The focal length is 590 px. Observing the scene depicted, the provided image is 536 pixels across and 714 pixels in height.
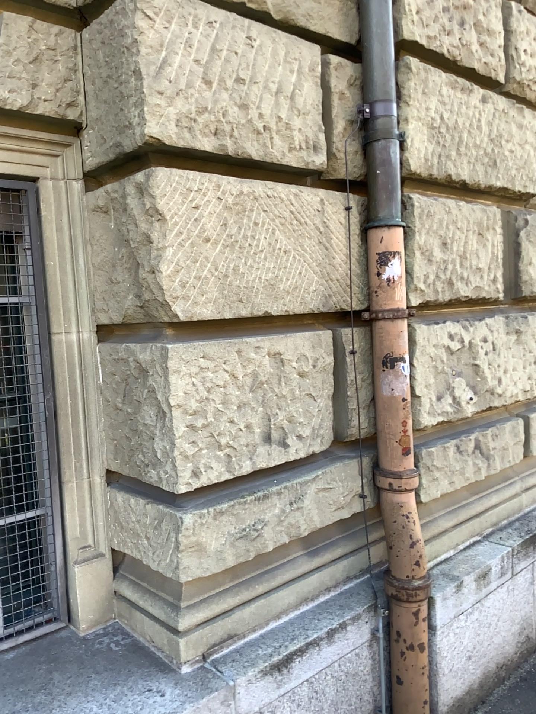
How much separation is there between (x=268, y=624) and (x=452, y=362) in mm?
1264

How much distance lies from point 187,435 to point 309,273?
74 cm

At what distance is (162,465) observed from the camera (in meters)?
1.79

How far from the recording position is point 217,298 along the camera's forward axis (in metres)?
1.83

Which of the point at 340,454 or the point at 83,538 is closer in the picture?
the point at 83,538

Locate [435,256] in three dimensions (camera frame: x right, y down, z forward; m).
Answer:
(0.68, -0.37, 2.38)

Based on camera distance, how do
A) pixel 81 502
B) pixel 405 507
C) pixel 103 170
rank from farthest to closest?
pixel 405 507
pixel 81 502
pixel 103 170

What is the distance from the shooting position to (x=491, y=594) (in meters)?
2.48

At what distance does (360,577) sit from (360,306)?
1045 mm

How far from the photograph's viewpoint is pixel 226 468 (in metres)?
1.85

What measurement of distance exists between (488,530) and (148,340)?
178 centimetres

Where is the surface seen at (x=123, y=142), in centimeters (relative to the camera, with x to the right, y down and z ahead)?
(-44, -63, 181)

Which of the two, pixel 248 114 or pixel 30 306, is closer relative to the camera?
pixel 248 114

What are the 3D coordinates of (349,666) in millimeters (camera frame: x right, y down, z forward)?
(291, 1124, 2086)

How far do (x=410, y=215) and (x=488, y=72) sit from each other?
963 millimetres

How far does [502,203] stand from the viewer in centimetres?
281

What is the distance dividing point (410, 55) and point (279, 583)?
2.03 meters

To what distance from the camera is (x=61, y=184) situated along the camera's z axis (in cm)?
196

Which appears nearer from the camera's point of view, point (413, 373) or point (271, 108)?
point (271, 108)

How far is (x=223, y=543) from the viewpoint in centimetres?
182

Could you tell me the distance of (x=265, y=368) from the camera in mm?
1962

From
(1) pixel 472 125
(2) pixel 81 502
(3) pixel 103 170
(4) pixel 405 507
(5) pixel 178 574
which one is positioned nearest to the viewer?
(5) pixel 178 574

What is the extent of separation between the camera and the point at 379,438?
2262mm
